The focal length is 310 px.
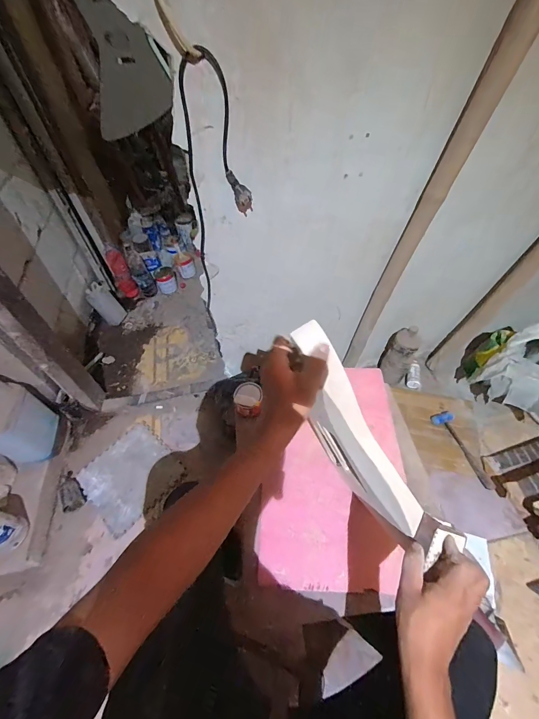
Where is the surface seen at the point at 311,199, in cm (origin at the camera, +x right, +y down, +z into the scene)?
(10.0, -38.5, 74.9)

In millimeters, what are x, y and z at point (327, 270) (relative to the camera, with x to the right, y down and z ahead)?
(175, -266, 935)

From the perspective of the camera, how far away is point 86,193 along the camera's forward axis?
1481 mm

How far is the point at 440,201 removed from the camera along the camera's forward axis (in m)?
0.763

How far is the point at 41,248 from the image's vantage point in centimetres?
118.5

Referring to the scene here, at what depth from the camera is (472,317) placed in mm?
1154

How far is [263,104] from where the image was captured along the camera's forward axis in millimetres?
591

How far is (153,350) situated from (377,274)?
106.4cm

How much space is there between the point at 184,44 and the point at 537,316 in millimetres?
1554

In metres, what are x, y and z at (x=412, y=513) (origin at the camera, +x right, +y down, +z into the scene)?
(0.205, 0.219, 0.444)

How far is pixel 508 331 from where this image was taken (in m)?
1.127

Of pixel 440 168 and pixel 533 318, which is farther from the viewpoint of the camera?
pixel 533 318

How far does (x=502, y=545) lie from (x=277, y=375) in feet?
3.604

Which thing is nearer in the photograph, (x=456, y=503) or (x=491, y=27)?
(x=491, y=27)

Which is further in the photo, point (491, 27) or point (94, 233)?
point (94, 233)

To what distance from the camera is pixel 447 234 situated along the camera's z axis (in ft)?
3.092

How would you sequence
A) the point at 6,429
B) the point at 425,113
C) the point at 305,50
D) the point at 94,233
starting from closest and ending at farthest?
the point at 305,50 < the point at 425,113 < the point at 6,429 < the point at 94,233

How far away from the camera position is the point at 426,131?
679 mm

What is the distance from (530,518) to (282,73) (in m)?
1.407

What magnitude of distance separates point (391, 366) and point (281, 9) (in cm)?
101.7

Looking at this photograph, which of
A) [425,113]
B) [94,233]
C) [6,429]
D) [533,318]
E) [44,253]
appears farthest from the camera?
[94,233]

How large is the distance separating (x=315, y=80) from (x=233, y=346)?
0.742 m

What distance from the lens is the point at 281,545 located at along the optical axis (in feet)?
2.122
